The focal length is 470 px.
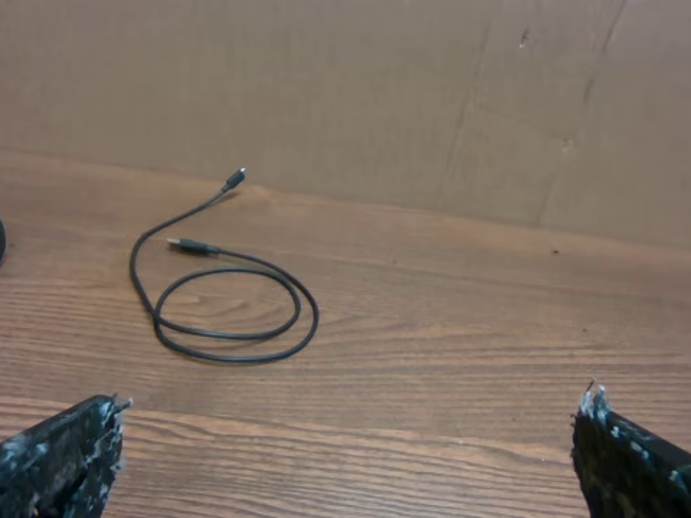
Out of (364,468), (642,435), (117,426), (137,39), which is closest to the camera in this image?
(642,435)

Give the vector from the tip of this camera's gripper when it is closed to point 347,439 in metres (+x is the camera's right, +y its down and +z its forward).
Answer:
(0.001, 0.080, 0.200)

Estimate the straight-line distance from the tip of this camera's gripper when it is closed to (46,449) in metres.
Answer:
0.053

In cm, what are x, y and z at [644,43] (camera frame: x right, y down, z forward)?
(35.1, -25.3, 53.8)

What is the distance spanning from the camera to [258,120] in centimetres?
57.6

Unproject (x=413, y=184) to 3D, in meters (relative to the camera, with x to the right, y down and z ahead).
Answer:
(0.091, -0.098, 0.617)

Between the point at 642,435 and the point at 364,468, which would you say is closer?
the point at 642,435

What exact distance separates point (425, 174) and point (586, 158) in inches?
8.37

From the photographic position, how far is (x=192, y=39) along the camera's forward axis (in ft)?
1.748

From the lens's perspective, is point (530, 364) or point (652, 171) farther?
point (652, 171)

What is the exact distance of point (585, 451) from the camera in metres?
0.091

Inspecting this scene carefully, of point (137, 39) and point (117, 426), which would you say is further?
point (137, 39)

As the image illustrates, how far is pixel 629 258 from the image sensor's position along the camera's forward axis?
605 millimetres

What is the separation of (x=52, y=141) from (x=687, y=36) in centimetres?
77.6

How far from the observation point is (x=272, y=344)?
35.9cm

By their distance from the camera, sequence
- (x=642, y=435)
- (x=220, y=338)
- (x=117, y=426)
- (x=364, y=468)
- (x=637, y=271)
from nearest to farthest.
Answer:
1. (x=642, y=435)
2. (x=117, y=426)
3. (x=364, y=468)
4. (x=220, y=338)
5. (x=637, y=271)

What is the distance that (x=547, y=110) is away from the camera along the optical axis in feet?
1.883

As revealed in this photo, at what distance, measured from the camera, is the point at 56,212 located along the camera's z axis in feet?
1.557

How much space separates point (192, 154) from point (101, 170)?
0.110m

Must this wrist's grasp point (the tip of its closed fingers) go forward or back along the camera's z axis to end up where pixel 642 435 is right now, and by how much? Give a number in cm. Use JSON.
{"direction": "back", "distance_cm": 1.9}

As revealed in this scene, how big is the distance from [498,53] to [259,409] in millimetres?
476

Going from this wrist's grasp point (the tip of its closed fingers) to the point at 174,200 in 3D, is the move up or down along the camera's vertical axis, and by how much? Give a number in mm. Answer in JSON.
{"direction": "up", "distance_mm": 101}

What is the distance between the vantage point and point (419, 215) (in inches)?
24.10

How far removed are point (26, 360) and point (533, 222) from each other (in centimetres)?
59.1

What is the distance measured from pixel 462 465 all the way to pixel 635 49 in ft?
1.727

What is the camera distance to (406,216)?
1.986 feet

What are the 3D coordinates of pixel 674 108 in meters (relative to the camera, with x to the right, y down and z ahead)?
(0.413, -0.189, 0.574)
